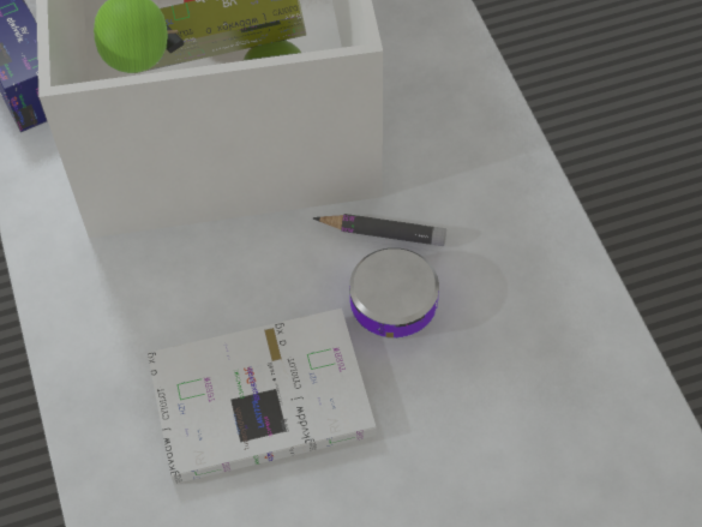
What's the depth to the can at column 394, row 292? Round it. 1.2 m.
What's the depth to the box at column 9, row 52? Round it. 1.3 m.
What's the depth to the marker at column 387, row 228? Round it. 1.2 m.
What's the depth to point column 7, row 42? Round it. 1.3 m.
